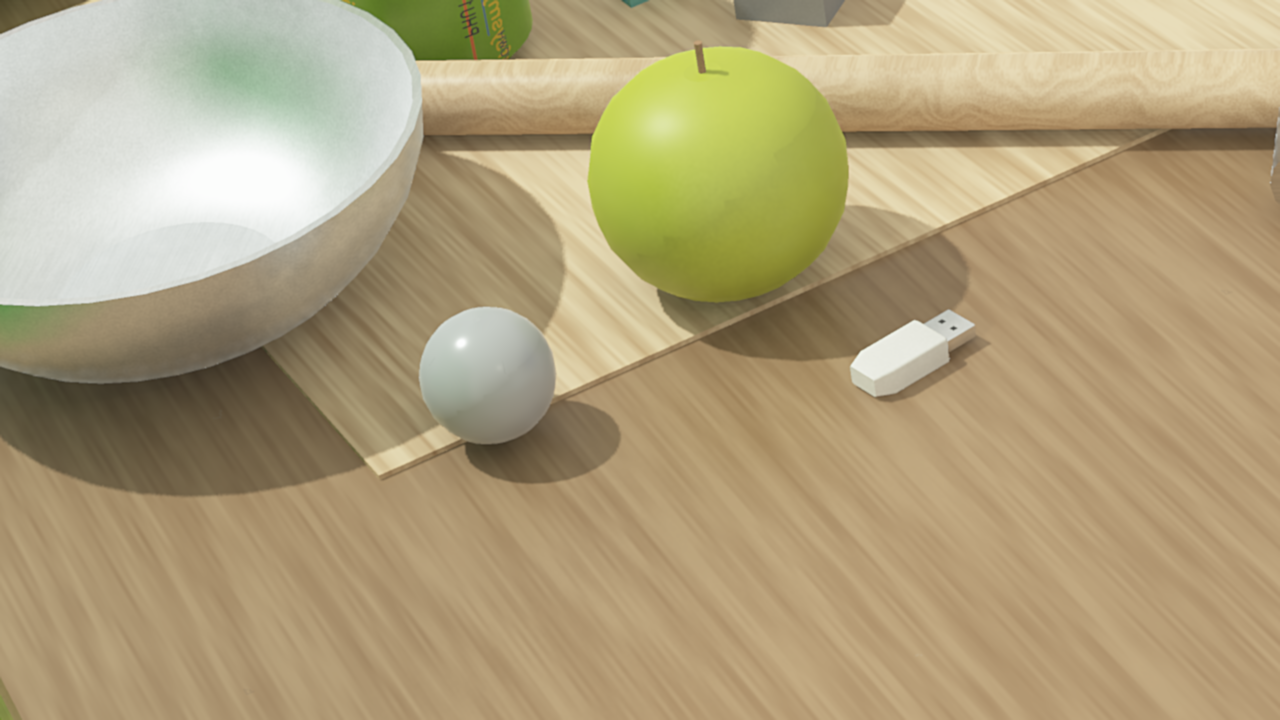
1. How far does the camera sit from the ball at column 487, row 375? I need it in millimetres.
1029 millimeters.
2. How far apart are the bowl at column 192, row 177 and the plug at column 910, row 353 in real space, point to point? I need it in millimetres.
272 millimeters.
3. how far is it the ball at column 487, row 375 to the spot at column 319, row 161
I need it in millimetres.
167 millimeters.
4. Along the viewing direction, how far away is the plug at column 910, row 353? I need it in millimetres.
1050 millimeters.
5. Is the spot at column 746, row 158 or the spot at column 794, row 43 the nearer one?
The spot at column 746, row 158.
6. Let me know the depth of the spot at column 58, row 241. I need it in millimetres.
1170 millimeters.
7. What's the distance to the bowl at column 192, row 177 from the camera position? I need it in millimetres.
1185 millimeters.
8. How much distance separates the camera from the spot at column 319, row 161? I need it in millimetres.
1169 millimeters.
